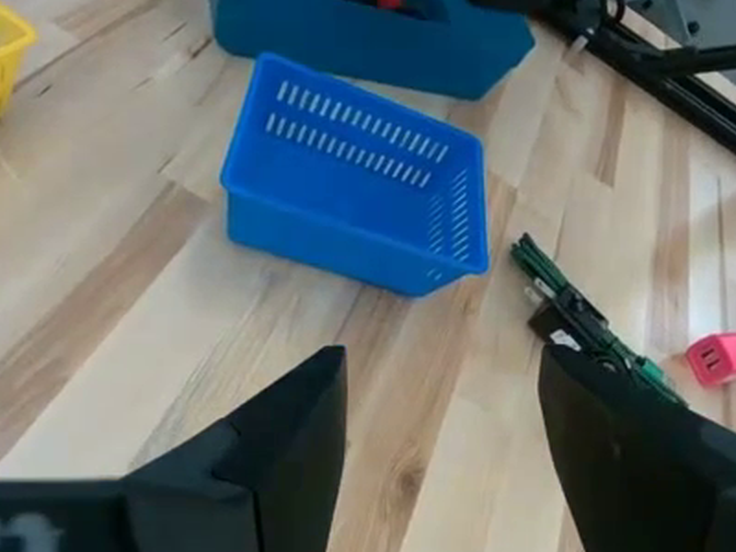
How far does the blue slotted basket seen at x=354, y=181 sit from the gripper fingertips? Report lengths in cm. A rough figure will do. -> Close to 31 cm.
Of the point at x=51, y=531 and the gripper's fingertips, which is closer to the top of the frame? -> The gripper's fingertips are nearer the top of the frame than the point at x=51, y=531.
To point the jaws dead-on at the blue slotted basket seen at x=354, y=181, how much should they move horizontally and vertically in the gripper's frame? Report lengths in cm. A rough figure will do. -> Move 4 cm to the left and 3 cm down.
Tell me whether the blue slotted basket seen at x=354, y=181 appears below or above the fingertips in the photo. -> In the photo, the blue slotted basket seen at x=354, y=181 is above the fingertips.
